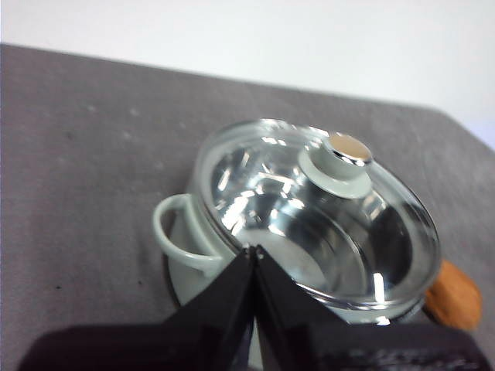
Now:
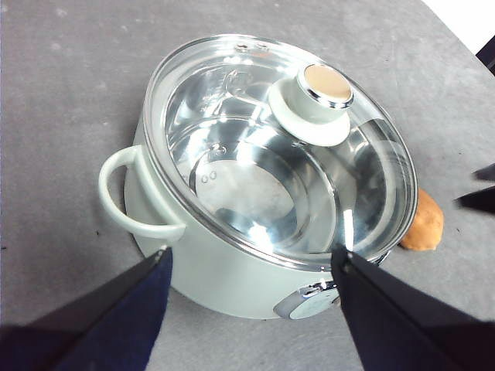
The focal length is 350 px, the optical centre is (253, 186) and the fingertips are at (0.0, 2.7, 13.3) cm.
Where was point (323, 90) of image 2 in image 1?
[346, 151]
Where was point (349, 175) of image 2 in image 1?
[373, 238]
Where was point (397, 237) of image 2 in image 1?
[424, 285]
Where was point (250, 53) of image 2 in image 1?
[283, 135]
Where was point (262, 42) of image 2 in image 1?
[293, 126]
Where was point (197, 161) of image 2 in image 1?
[235, 223]
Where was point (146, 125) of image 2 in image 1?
[197, 177]
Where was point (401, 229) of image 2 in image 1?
[427, 281]
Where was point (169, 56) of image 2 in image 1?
[217, 132]
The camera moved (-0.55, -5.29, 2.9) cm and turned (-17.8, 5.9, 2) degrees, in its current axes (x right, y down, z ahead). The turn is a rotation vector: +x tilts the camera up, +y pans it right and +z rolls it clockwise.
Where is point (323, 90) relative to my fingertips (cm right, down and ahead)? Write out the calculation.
Same point in image 1: (346, 151)
Lens distortion: small
Without the rotation = (346, 151) rotated by (17.8, -5.9, -2) degrees = (311, 33)
Shift in y = 33 - 90 = -57 px
Pixels from centre = 33 - 186 = -153 px
Depth = (focal length × move down - pixels from centre × move ahead) / shift = (350 × (-5.29) - (-153) × 2.9) / (-57) = (-1851.5 - (-443.7)) / (-57) = -1407.8 / (-57) = 24.7 cm
Right of the camera = (x - centre x) × depth / focal length = (323 - 253) × 24.7 / 350 = 4.9 cm
Down from the camera = (y - centre y) × depth / focal length = (90 - 186) × 24.7 / 350 = -6.8 cm
Offset = (right, down, depth) - fingertips = (4.9, -6.8, 24.7) - (0.0, 2.7, 13.3) = (4.9, -9.5, 11.4) cm
If I closed now, would that point be between the fingertips? no
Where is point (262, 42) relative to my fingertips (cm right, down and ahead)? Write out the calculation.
Same point in image 1: (293, 126)
Lens distortion: small
Without the rotation = (293, 126) rotated by (17.8, -5.9, -2) degrees = (255, 3)
Shift in y = 3 - 42 = -39 px
Pixels from centre = 3 - 186 = -183 px
Depth = (focal length × move down - pixels from centre × move ahead) / shift = (350 × (-5.29) - (-183) × 2.9) / (-39) = (-1851.5 - (-530.7)) / (-39) = -1320.8 / (-39) = 33.9 cm
Right of the camera = (x - centre x) × depth / focal length = (262 - 253) × 33.9 / 350 = 0.9 cm
Down from the camera = (y - centre y) × depth / focal length = (42 - 186) × 33.9 / 350 = -13.9 cm
Offset = (right, down, depth) - fingertips = (0.9, -13.9, 33.9) - (0.0, 2.7, 13.3) = (0.9, -16.6, 20.6) cm
If I closed now, would that point be between the fingertips? no
